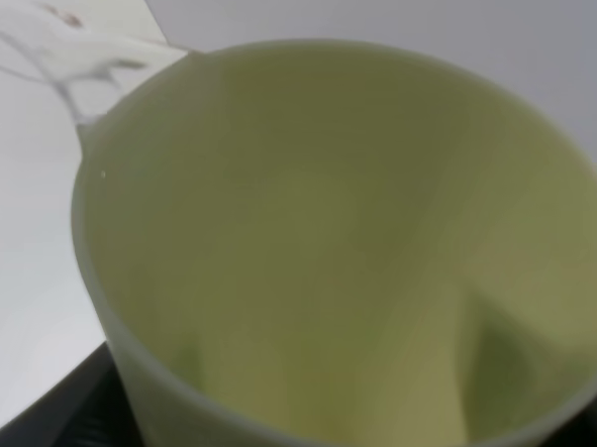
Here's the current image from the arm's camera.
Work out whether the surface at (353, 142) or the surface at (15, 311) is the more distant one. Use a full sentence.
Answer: Of the surface at (353, 142) and the surface at (15, 311), the camera is farther from the surface at (15, 311).
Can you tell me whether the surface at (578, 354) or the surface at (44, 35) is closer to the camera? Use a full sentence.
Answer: Of the surface at (578, 354) and the surface at (44, 35), the shallower in depth is the surface at (578, 354).
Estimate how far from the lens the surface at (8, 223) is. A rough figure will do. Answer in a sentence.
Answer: The camera's distance to the surface at (8, 223) comes out to 25 cm.
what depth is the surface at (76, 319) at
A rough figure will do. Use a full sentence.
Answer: Looking through the camera, the surface at (76, 319) is about 30 cm away.
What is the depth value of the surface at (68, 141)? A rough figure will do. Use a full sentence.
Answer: Looking through the camera, the surface at (68, 141) is about 28 cm away.
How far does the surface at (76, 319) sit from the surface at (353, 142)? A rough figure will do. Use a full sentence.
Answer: The surface at (353, 142) and the surface at (76, 319) sit about 21 cm from each other.
